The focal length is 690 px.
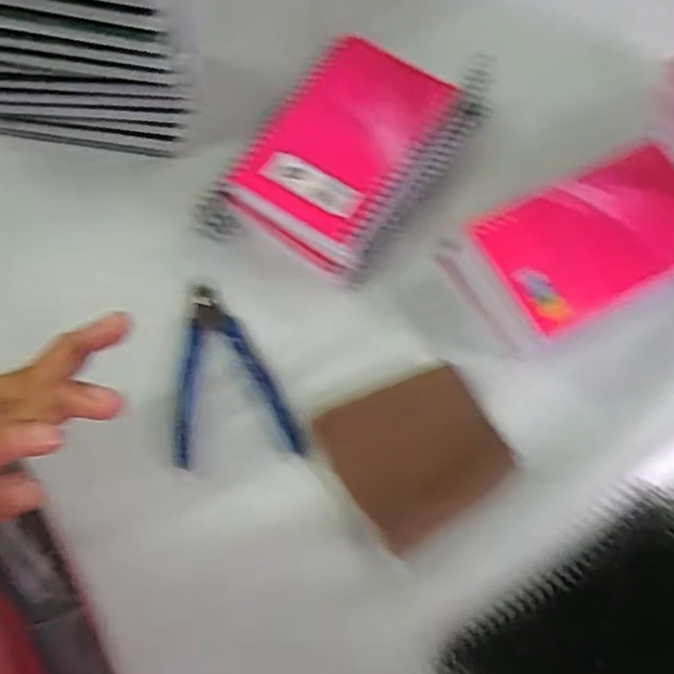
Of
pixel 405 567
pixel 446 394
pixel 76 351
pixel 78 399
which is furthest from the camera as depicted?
pixel 446 394

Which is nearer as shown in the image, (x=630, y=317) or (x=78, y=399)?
(x=78, y=399)

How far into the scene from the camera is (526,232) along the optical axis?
40.8 cm

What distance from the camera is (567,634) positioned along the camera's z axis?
1.149 ft

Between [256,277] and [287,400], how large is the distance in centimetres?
8.0

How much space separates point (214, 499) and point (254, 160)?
0.644 feet

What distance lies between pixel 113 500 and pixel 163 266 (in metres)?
0.15

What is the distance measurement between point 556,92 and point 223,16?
0.758 ft

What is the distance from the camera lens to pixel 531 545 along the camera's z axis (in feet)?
1.22

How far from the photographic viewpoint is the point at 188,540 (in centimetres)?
36.5

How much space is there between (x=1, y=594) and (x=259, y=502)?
0.748 ft

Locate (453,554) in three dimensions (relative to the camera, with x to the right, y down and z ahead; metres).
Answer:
(0.061, 0.117, 0.370)

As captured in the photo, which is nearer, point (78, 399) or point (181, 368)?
point (78, 399)

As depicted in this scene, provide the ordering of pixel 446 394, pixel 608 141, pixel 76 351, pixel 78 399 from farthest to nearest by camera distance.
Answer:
1. pixel 608 141
2. pixel 446 394
3. pixel 76 351
4. pixel 78 399

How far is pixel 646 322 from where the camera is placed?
0.43m

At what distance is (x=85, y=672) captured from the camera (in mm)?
449

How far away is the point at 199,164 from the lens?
464mm

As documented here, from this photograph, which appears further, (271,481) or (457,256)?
(457,256)

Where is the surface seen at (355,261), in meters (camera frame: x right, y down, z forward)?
(0.009, -0.041, 0.405)

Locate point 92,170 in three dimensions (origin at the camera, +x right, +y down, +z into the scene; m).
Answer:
(-0.164, -0.109, 0.460)

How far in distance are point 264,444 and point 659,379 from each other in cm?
23.7

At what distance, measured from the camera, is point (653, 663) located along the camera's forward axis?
33.8 centimetres

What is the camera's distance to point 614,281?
15.90 inches
